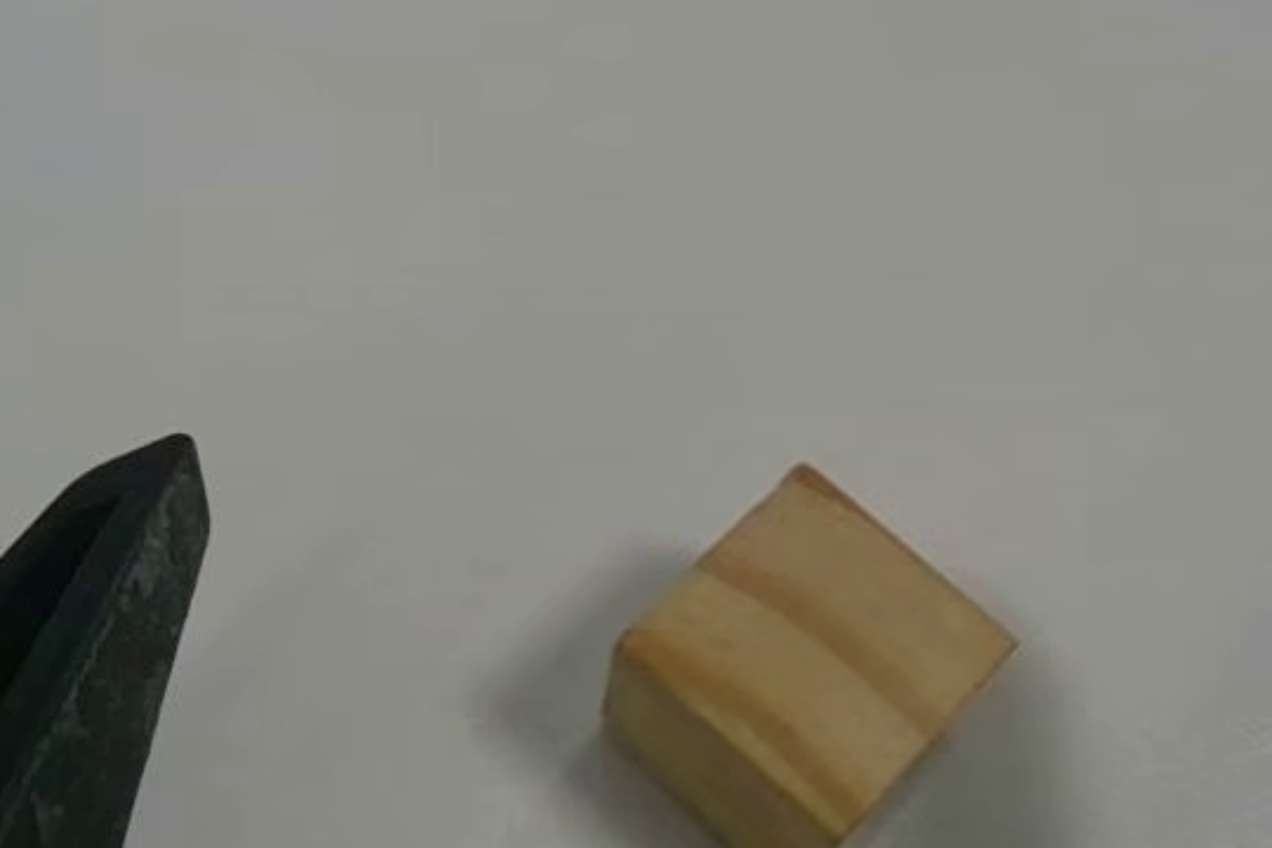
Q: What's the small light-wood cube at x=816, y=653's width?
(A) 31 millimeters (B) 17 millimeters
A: (A)
